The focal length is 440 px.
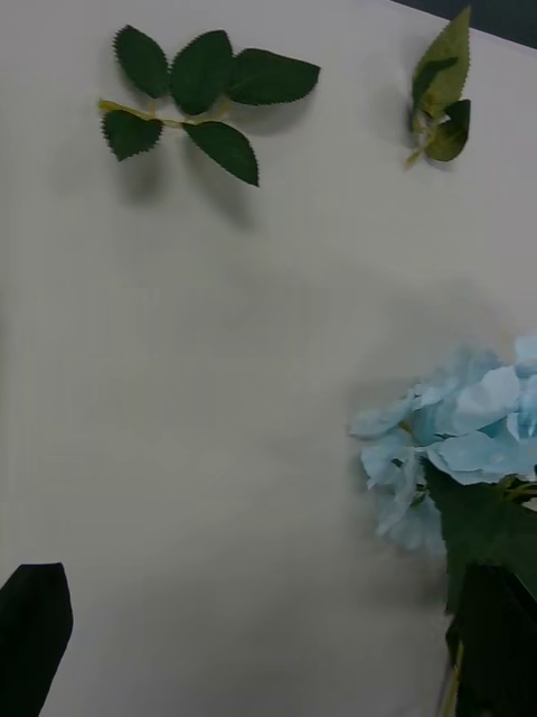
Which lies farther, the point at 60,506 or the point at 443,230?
the point at 443,230

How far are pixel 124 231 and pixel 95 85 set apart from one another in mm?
81

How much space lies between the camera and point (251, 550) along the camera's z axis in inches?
9.52

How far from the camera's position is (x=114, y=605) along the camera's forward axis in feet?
0.710

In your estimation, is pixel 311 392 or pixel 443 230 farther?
pixel 443 230

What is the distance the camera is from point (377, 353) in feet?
0.917

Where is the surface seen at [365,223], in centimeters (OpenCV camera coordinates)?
(6.4, -8.8, 28.4)

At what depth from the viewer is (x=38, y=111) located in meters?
0.223

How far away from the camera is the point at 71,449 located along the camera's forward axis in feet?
0.708

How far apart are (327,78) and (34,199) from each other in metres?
0.198

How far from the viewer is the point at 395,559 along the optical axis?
27.2 centimetres

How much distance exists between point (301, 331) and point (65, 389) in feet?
0.436

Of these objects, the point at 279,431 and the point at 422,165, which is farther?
the point at 422,165

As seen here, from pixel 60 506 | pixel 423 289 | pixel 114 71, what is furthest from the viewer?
pixel 423 289

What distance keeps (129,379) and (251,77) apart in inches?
7.41

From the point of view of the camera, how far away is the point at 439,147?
0.301 metres

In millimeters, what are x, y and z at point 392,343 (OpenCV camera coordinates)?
(81, -10, 284)

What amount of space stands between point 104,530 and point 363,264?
21.4 centimetres

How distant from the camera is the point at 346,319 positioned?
274 millimetres

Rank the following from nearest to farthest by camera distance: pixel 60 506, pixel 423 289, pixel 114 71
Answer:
1. pixel 60 506
2. pixel 114 71
3. pixel 423 289

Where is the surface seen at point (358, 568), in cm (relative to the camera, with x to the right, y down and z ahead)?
(5.6, 12.6, 26.3)

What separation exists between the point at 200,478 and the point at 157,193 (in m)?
0.158

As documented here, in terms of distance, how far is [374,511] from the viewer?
26.9 centimetres
